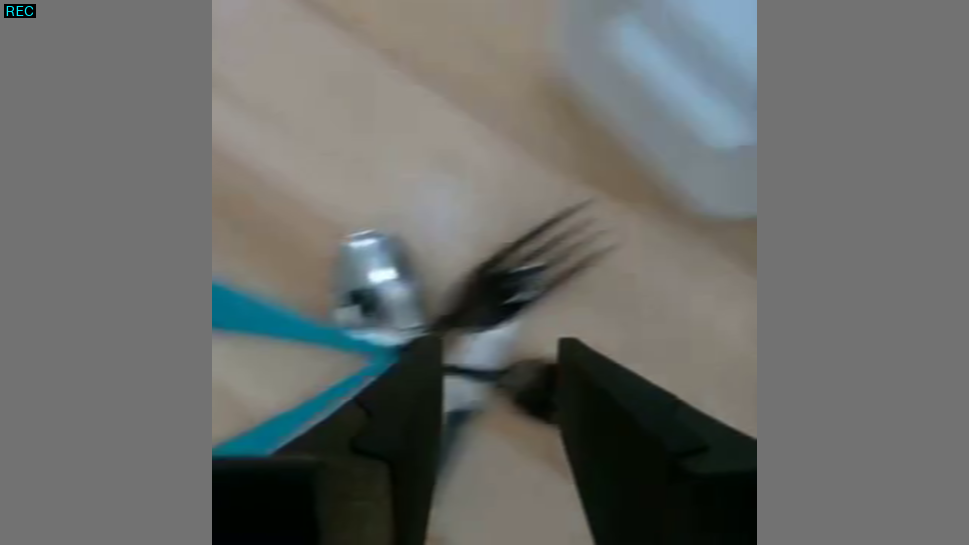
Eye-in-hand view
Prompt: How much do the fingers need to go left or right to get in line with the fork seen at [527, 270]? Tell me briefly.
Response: Maybe 18 mm right.

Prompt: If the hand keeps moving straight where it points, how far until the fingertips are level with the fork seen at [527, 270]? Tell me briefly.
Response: 89 mm.

